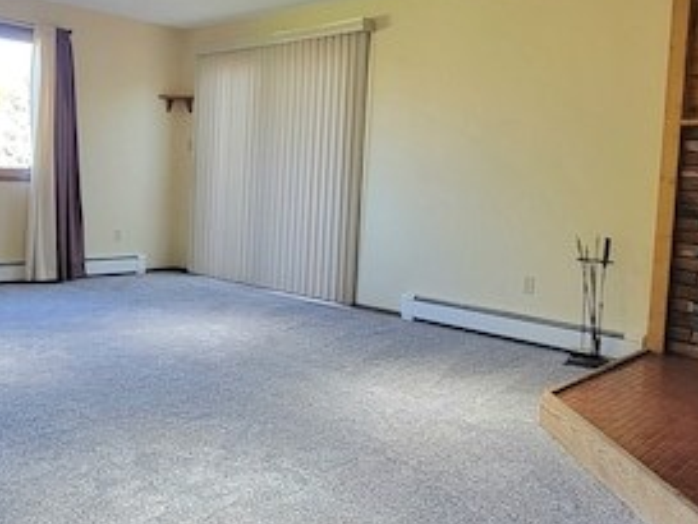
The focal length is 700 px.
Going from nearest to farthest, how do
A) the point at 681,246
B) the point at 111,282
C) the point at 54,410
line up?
the point at 54,410, the point at 681,246, the point at 111,282

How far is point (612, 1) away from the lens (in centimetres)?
417

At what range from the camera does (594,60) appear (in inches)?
168

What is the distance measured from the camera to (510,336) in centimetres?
472

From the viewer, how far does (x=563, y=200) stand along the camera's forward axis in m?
4.45

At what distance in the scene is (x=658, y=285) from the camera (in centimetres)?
406

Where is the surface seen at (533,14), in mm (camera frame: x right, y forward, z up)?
(1150, 4473, 1596)

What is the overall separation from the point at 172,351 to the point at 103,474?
1.61 metres

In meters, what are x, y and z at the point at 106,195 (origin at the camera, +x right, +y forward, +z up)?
(-2.30, 6.30, 0.64)

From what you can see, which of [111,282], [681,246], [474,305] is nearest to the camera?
[681,246]

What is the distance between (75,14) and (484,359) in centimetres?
450

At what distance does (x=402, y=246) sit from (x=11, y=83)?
3.50 metres

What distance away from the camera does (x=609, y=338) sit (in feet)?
14.1

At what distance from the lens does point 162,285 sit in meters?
6.06

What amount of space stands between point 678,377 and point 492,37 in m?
2.40

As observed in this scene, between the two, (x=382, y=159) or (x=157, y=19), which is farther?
(x=157, y=19)

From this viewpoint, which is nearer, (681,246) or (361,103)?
(681,246)

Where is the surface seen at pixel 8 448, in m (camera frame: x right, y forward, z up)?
(-1.21, 2.40, -0.65)

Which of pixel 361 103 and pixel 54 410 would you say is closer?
pixel 54 410

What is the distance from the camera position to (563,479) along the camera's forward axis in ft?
8.36

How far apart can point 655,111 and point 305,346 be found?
94.6 inches

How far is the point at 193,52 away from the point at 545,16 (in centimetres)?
359

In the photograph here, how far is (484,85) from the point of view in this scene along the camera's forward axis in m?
4.73
